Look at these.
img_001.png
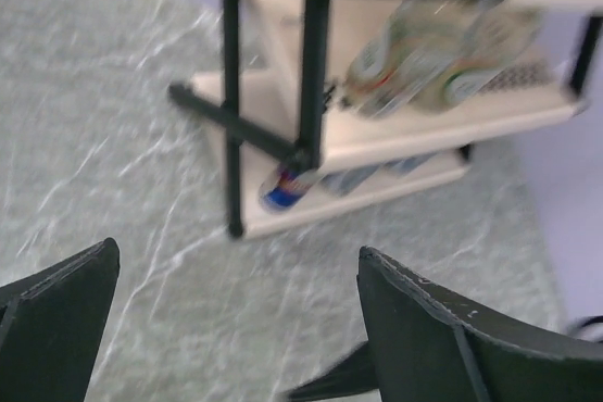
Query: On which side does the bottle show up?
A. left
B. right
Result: B. right
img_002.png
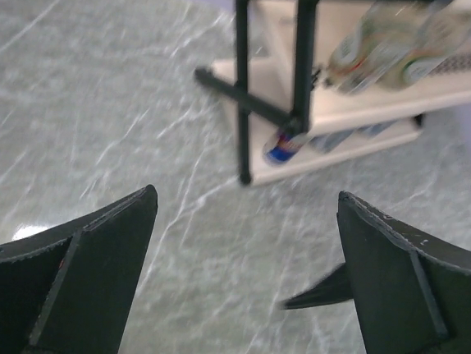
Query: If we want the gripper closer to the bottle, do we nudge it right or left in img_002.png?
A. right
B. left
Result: A. right
